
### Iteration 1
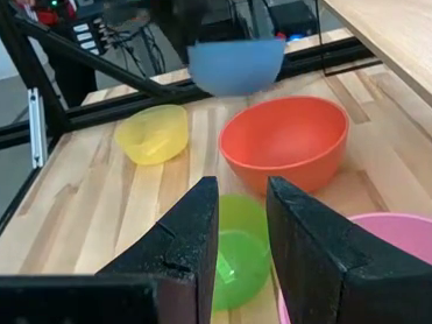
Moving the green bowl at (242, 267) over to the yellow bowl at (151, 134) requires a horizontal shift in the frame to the left.
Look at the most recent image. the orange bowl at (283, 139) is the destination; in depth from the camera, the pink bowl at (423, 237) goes farther

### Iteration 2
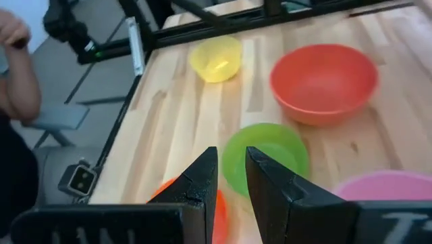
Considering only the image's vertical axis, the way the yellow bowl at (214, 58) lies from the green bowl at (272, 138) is up.
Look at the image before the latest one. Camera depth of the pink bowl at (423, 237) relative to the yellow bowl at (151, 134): closer.
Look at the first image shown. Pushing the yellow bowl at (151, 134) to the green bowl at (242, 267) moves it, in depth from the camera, closer
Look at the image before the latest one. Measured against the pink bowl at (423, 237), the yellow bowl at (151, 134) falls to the left in the image.
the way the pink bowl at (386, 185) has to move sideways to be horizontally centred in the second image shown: left.
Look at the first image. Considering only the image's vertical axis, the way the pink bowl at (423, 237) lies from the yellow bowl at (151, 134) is down.
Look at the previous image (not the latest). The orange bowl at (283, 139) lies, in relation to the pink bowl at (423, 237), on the left side of it in the image.
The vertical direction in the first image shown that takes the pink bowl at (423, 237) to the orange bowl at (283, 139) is up.
